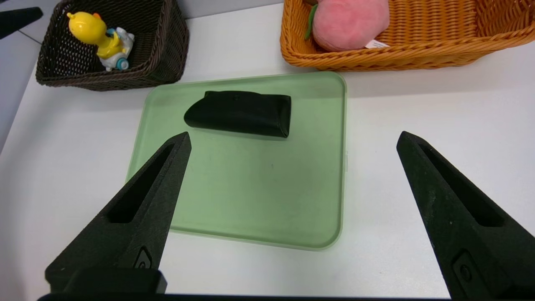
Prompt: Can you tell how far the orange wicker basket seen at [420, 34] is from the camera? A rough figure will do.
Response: 0.40 metres or so.

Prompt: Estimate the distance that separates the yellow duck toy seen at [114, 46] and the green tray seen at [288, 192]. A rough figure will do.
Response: 0.45 metres

